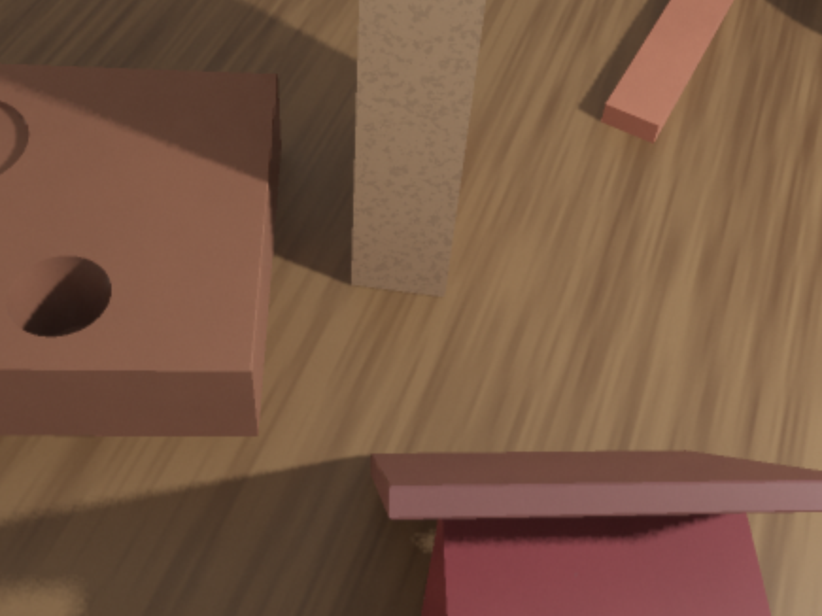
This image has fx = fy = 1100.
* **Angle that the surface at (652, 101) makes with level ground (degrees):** 0
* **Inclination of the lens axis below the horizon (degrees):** 55
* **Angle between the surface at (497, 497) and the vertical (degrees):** 60
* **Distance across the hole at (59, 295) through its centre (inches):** 1.2
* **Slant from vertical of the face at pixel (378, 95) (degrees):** 0
